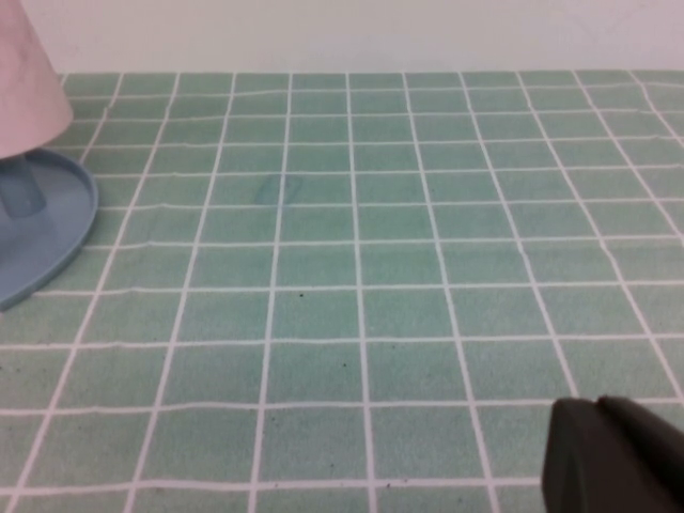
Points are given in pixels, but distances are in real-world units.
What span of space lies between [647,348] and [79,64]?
49.4 cm

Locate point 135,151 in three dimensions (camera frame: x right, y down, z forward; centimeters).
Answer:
(-14.3, -8.3, 47.0)

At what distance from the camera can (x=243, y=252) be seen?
0.38m

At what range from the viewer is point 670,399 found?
0.30 metres

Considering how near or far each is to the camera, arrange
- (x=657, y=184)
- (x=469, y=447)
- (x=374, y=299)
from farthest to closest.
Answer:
1. (x=657, y=184)
2. (x=374, y=299)
3. (x=469, y=447)

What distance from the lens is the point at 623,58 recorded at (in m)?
0.55

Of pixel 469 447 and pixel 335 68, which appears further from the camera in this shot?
pixel 335 68

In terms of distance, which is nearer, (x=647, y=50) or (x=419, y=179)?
(x=419, y=179)

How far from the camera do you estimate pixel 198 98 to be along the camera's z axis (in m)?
0.53

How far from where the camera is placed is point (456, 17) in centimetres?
52.9

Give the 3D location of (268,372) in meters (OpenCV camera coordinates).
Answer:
(-0.031, 0.052, 0.313)

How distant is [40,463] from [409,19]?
42.4 cm

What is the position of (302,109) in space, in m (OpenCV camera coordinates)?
(-0.024, -0.124, 0.514)

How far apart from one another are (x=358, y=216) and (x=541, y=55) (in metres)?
0.26

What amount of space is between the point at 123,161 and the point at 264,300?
18.1 cm

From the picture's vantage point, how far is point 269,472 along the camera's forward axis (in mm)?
273

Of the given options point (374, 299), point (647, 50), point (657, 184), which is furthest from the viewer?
point (647, 50)

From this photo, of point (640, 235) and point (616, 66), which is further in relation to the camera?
point (616, 66)

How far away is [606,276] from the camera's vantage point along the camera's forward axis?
364mm

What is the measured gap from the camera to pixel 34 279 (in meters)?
0.35

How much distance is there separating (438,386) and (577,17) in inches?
14.61

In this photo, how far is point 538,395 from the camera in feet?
0.99

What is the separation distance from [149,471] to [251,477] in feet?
0.14
